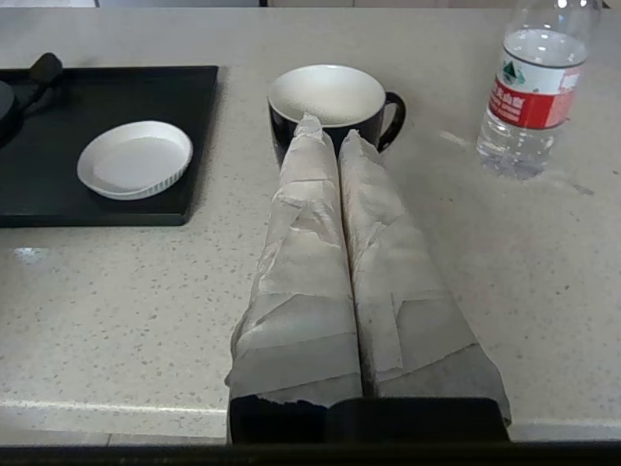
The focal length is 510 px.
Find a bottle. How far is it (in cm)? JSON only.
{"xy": [556, 17], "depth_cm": 35.3}
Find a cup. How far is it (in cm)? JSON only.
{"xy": [330, 91], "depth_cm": 42.0}
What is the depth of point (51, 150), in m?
0.483
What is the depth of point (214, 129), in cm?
50.7
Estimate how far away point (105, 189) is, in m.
0.435
